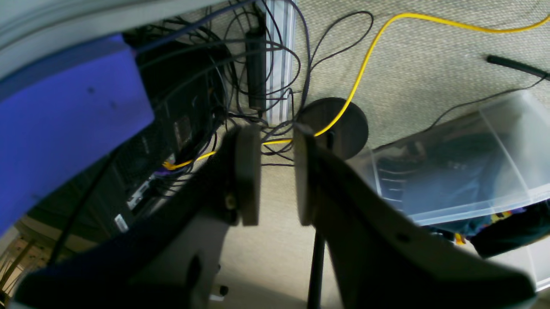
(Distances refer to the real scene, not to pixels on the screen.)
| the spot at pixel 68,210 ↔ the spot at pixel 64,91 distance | 38.0 centimetres |
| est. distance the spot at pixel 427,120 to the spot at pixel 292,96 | 37.3 centimetres |
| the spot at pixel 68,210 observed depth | 36.4 centimetres |
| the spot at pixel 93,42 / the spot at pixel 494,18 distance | 68.4 centimetres |
